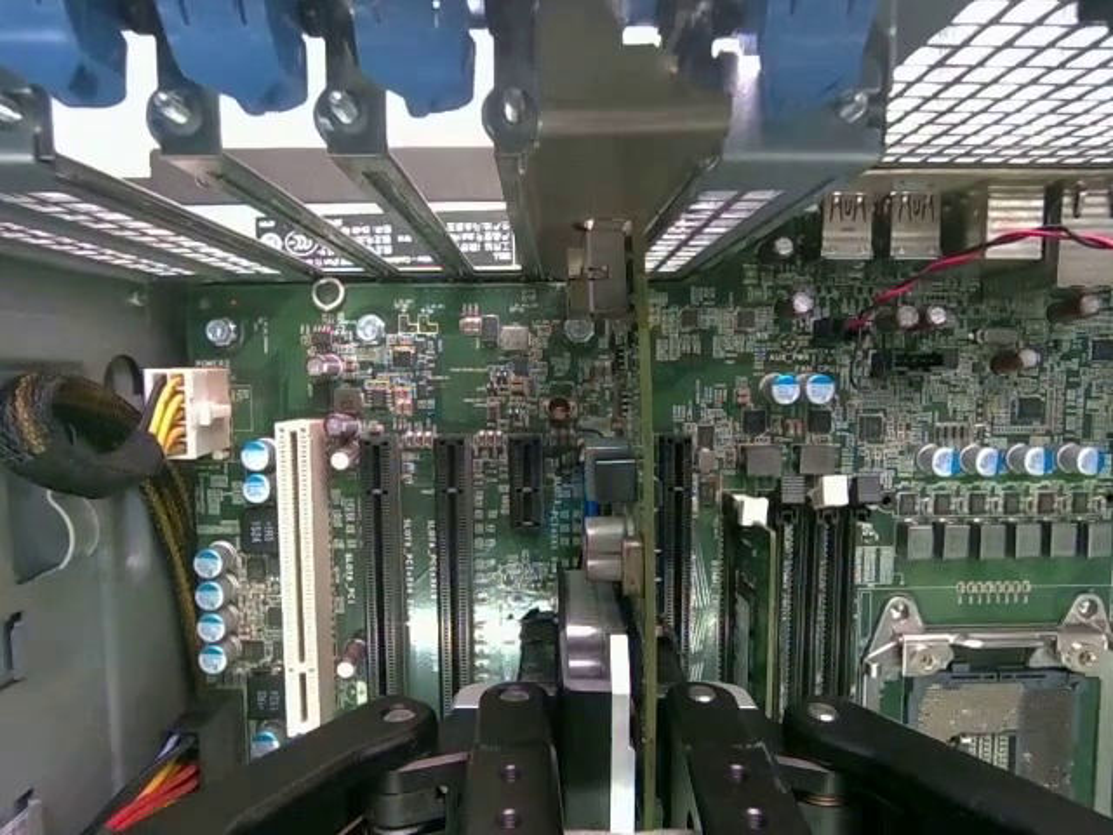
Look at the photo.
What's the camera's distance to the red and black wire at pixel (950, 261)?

14.8cm

